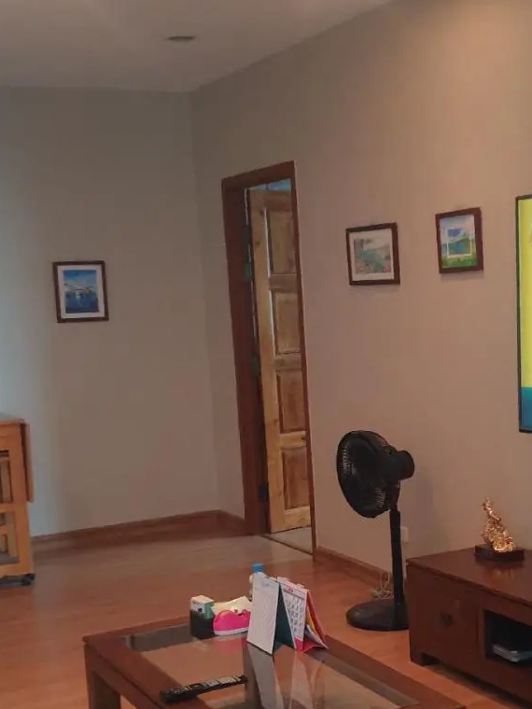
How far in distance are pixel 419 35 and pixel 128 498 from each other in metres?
3.35

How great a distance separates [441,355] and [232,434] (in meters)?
2.28

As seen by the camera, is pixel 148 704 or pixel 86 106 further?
pixel 86 106

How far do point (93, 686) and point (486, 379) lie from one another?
1955mm

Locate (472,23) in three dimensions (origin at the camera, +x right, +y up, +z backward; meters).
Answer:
(0.80, 1.28, -4.42)

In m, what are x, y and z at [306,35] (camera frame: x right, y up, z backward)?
(0.20, 1.51, -5.50)

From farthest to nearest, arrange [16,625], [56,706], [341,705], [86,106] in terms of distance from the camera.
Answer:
[86,106], [16,625], [56,706], [341,705]

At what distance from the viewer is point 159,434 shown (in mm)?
6889

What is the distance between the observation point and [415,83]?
15.7ft

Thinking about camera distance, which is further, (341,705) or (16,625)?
(16,625)

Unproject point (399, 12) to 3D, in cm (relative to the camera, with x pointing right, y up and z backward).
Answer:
(57, 144, -485)

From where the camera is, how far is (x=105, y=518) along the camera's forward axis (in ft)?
22.1

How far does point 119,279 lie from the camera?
6761 millimetres

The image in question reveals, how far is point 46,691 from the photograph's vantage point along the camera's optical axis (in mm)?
4163

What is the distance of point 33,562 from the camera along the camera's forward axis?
20.3 ft

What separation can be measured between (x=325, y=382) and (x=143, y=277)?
163 cm

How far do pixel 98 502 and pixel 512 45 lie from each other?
375 centimetres

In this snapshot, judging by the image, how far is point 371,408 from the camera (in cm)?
530

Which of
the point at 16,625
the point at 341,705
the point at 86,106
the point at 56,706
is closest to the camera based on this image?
the point at 341,705

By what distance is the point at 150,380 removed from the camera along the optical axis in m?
6.86

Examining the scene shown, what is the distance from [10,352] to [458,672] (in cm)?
348

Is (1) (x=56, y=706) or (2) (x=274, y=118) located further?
(2) (x=274, y=118)

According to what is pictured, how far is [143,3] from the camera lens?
186 inches
